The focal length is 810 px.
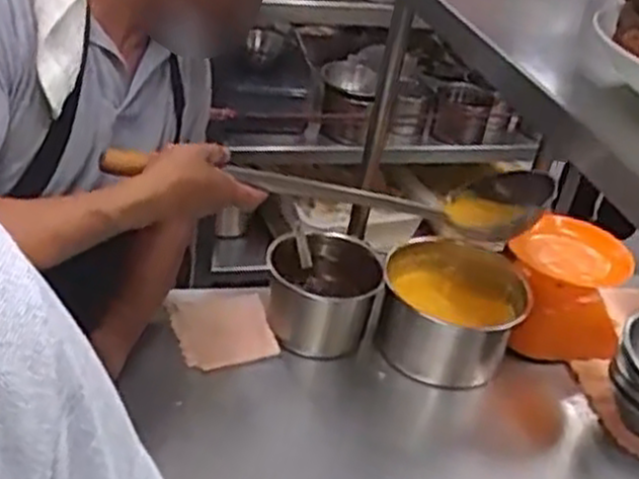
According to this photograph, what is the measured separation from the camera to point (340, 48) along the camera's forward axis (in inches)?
86.21

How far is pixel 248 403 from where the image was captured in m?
1.019

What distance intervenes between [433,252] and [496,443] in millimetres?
291

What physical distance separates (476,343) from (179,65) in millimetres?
535

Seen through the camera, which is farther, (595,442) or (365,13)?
(365,13)

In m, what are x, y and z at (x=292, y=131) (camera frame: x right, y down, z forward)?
(-0.059, -0.232, 1.739)

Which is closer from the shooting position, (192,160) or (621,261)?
(192,160)

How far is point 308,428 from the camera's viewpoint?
1.007m

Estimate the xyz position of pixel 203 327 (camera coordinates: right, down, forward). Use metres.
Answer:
(-0.154, 0.116, 1.070)

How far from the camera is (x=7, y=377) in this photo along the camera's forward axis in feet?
0.714

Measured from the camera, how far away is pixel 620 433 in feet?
3.476

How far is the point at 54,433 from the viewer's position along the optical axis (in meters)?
0.233

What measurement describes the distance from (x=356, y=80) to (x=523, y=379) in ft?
2.727

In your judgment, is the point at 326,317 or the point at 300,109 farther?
the point at 300,109

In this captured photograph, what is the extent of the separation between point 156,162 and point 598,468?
65.9 cm

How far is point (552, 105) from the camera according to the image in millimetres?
654

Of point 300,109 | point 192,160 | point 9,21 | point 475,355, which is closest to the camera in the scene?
point 9,21

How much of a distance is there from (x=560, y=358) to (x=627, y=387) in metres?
0.149

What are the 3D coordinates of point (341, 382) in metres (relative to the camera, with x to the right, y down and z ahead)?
(0.030, 0.191, 1.089)

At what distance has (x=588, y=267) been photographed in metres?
1.124

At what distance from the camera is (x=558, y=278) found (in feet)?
3.669

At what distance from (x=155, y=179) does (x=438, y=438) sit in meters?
0.506

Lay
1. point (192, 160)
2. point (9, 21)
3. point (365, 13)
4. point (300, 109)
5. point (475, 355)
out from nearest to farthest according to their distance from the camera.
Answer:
point (9, 21)
point (192, 160)
point (475, 355)
point (365, 13)
point (300, 109)
